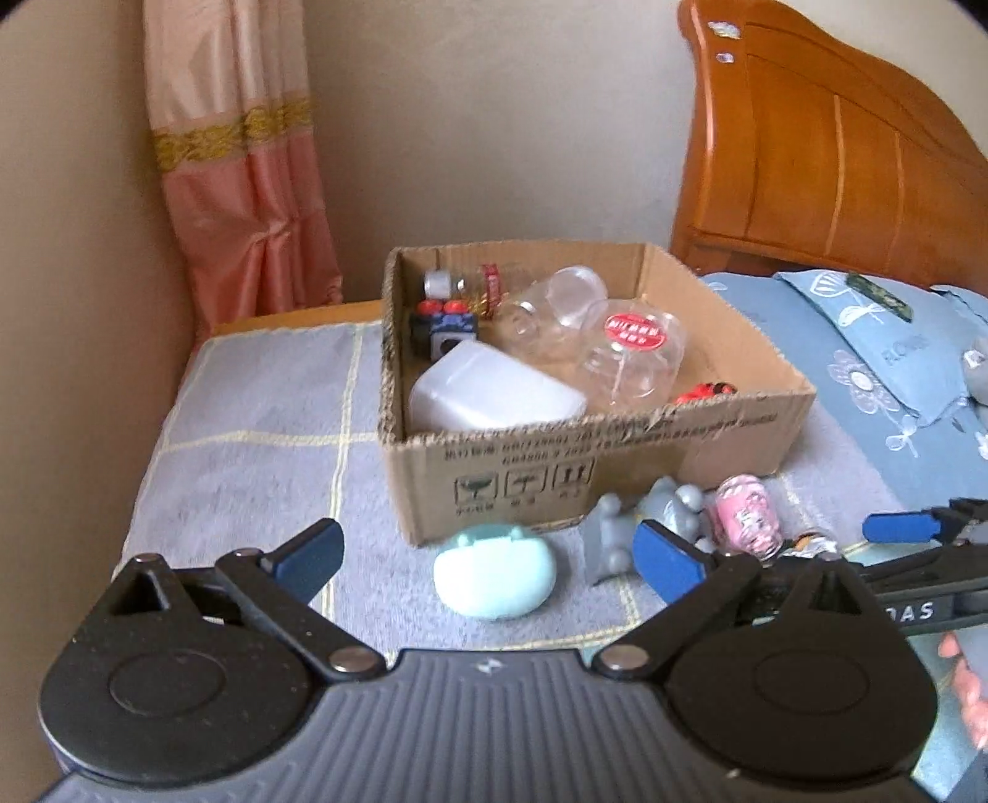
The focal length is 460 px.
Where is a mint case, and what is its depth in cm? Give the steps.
Location: (494, 578)
Edge pixels: (432, 572), (556, 572)
Apparent size = 556 - 432 = 124 px
Physical size: about 6.0 cm
Distance = focal length * physical size / apparent size = 460 * 6.0 / 124 = 22.3 cm
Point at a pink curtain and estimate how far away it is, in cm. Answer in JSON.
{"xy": [241, 186], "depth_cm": 49.3}
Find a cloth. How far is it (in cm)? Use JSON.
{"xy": [259, 445], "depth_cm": 28.4}
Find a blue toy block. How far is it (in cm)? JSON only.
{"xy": [441, 331], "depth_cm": 32.4}
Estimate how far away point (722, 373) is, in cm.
32.5
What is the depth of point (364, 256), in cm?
91.8
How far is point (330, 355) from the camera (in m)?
0.364
